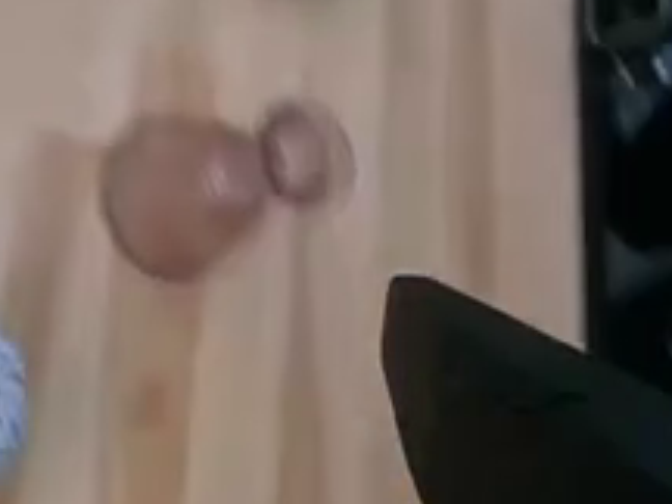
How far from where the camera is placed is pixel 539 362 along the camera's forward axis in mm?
90

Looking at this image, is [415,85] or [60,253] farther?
[415,85]

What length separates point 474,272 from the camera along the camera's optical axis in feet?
1.726

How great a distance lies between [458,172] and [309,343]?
12.9 cm

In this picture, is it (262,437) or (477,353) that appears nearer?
(477,353)

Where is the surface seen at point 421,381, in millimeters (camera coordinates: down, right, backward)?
(12, 8, -104)

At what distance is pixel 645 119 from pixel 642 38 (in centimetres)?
5.1

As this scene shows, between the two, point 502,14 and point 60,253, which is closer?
point 60,253

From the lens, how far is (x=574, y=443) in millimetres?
80

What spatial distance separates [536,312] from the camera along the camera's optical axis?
1.801 ft

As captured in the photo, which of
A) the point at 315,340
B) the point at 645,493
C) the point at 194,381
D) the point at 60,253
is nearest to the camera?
the point at 645,493

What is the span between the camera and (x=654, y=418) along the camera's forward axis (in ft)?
0.266

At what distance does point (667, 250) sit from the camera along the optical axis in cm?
61.5

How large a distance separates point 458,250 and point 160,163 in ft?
0.556

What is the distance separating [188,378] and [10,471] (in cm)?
8.4

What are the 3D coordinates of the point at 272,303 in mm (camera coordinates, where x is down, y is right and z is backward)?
(22, -29, -446)

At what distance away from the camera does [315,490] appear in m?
0.449

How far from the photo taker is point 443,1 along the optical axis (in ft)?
1.767

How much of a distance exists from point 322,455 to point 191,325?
84 mm

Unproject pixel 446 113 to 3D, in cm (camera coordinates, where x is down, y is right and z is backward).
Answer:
(-7.0, 5.3, -52.9)

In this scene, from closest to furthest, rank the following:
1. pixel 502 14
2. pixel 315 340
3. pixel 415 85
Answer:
pixel 315 340 < pixel 415 85 < pixel 502 14

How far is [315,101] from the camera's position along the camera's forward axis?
1.557 feet
